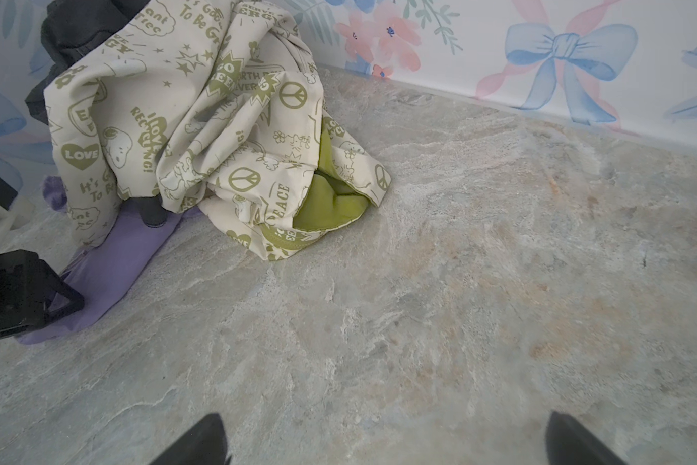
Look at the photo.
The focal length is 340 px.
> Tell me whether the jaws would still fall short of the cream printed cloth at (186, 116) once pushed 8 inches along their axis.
yes
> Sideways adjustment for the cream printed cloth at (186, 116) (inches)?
Lining my fingers up with the cream printed cloth at (186, 116) takes a sideways move of 7.7 inches left.
